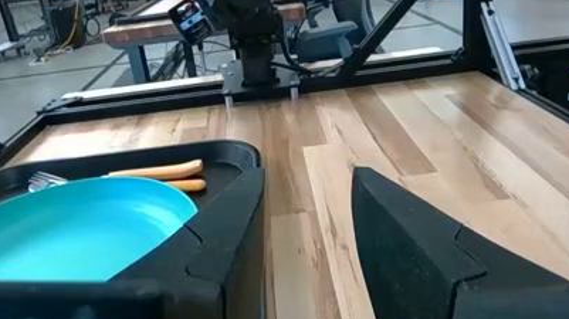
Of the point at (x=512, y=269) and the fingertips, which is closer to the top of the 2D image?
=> The fingertips
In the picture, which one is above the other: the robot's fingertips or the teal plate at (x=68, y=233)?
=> The robot's fingertips
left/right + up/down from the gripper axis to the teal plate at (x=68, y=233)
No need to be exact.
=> 21 centimeters to the left; 20 centimeters down
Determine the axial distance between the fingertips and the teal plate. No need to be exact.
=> Roughly 27 centimeters
